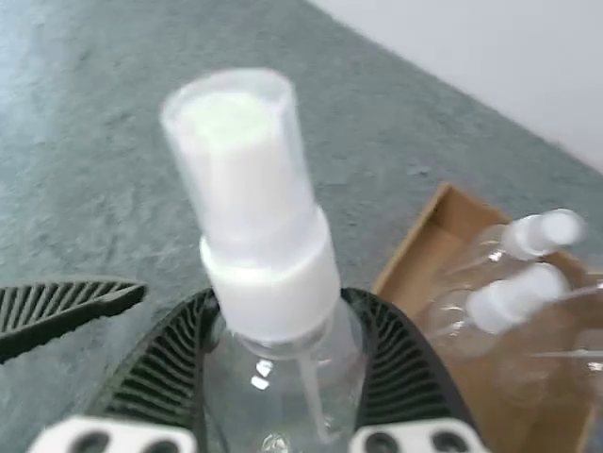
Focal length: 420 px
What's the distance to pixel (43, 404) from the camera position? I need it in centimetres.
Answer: Its depth is about 29.9 cm.
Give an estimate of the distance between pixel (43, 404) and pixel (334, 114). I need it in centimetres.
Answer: Looks like 37.8 cm.
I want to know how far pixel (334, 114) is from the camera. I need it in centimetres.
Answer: Estimated at 48.1 cm.
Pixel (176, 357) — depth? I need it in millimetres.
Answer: Estimated at 99 mm.
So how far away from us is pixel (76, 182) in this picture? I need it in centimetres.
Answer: Pixel (76, 182) sits about 38.3 cm away.
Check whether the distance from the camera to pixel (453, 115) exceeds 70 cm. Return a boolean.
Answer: False
